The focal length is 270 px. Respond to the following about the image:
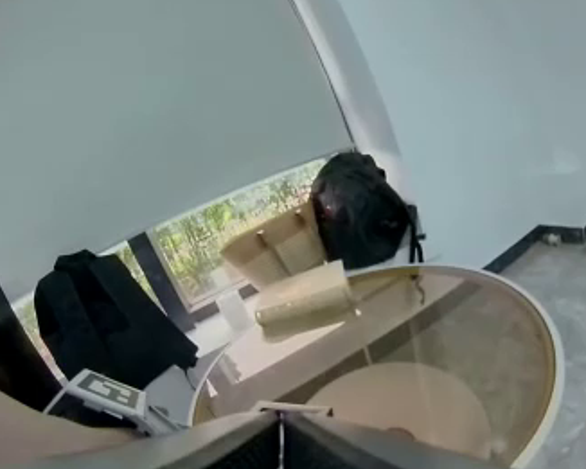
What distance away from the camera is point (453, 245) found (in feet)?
3.40

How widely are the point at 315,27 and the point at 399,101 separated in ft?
1.52

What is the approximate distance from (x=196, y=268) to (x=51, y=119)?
793 millimetres

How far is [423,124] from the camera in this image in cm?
94.5

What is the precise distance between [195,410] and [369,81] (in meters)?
1.07

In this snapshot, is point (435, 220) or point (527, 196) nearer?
point (435, 220)

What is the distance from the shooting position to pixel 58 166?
0.73 metres

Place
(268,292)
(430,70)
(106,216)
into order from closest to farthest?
(268,292)
(106,216)
(430,70)

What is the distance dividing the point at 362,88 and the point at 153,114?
0.73 metres

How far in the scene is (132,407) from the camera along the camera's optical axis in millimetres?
171

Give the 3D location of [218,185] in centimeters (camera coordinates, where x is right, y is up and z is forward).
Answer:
(-25.3, 16.9, 91.3)

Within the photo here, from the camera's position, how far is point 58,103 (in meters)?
0.72

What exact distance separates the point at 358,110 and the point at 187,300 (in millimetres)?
981

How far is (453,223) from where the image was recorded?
1027 millimetres

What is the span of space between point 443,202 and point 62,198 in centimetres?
136.2

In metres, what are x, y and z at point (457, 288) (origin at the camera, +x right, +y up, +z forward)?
(0.345, -0.104, 0.511)

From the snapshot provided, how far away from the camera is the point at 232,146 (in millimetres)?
923

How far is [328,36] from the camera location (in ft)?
3.13

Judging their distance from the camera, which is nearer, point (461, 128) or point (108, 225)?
point (108, 225)

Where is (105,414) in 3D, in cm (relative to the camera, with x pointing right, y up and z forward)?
(-14.6, -13.4, 15.4)

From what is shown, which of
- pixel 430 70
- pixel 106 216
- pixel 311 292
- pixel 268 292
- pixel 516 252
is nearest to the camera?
pixel 311 292

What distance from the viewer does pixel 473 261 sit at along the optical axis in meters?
1.09

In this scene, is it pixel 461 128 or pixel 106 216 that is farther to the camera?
pixel 461 128
